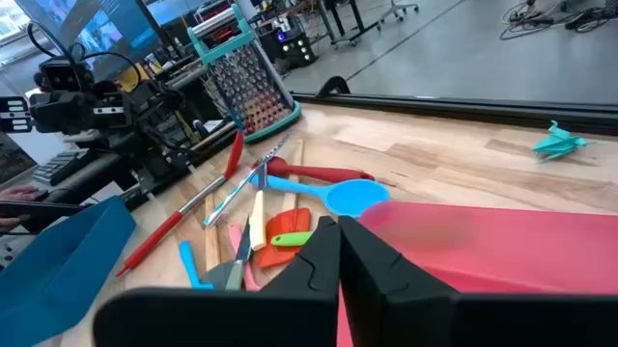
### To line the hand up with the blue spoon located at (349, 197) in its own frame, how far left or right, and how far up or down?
right by 3.6 cm / down by 9.8 cm

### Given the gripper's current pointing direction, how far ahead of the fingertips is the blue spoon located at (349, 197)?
23.8 cm

